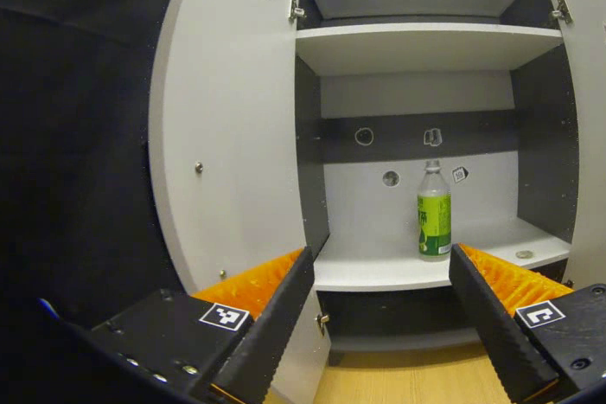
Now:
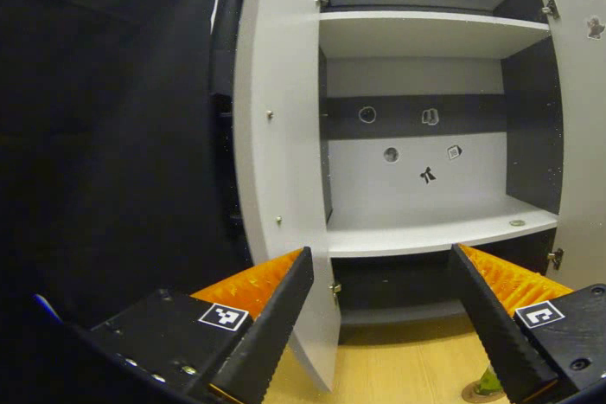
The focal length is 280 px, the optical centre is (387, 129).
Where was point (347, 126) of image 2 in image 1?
[342, 149]
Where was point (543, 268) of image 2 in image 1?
hidden
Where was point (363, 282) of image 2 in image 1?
[358, 308]
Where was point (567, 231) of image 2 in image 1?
[579, 261]
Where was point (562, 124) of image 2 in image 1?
[578, 144]
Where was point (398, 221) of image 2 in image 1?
[395, 251]
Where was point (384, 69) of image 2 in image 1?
[381, 86]
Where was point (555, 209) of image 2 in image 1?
[568, 237]
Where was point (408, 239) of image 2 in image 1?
[403, 273]
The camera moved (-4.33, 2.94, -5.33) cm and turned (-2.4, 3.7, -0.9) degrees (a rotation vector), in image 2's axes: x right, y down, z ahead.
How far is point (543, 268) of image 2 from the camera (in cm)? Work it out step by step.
Match in image 1: hidden, so can't triangulate
Depth by eye ≈ 48.3 cm
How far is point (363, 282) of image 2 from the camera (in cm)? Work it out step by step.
Match in image 1: (358, 308)
Lens distortion: too large to triangulate
Depth by eye ≈ 59.0 cm
